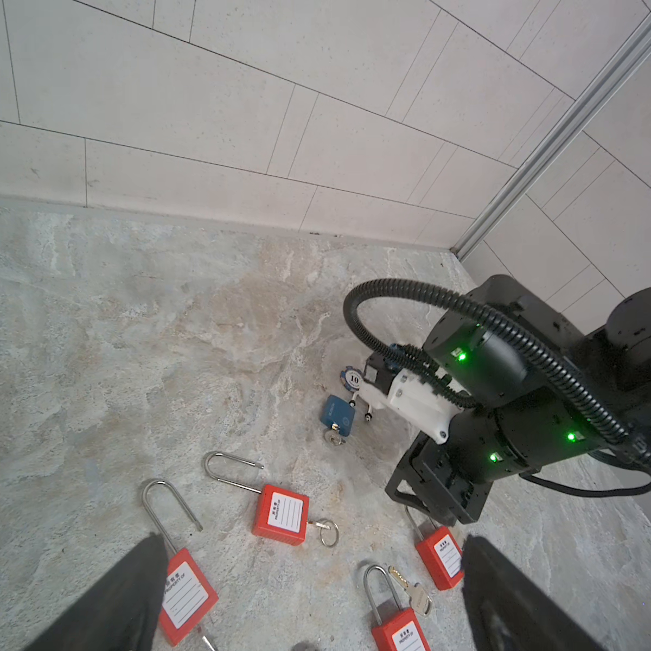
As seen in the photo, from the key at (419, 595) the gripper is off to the left.
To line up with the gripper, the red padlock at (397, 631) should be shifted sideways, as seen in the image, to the left.
